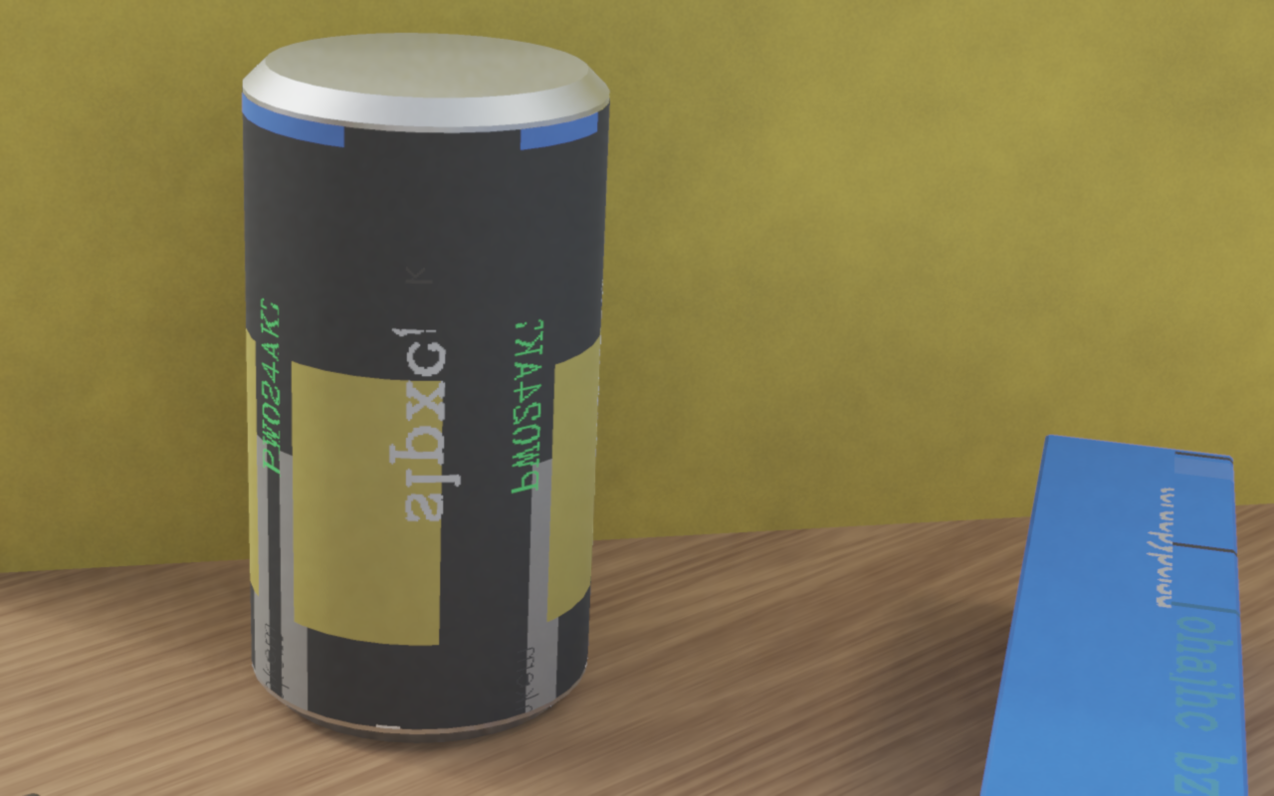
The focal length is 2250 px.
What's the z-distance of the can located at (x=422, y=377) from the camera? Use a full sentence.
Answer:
Looking through the camera, the can located at (x=422, y=377) is about 15.3 inches away.
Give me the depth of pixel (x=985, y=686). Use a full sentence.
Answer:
Measured from the camera, pixel (x=985, y=686) is 17.7 inches away.
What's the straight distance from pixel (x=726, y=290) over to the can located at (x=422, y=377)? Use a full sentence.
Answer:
Going straight from pixel (x=726, y=290) to the can located at (x=422, y=377) covers 4.9 inches.
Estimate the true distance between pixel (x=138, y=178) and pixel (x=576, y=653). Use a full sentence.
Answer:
The segment joining pixel (x=138, y=178) and pixel (x=576, y=653) has a length of 5.2 inches.
